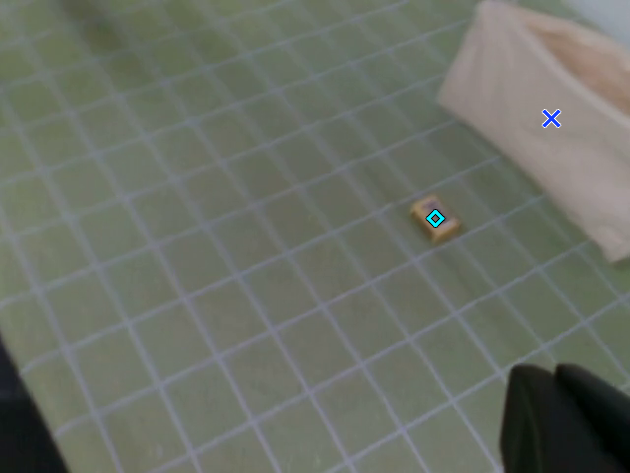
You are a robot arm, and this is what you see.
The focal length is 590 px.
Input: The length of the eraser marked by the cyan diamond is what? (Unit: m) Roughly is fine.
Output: about 0.04 m
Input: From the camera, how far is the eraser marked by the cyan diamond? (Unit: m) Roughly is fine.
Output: about 0.44 m
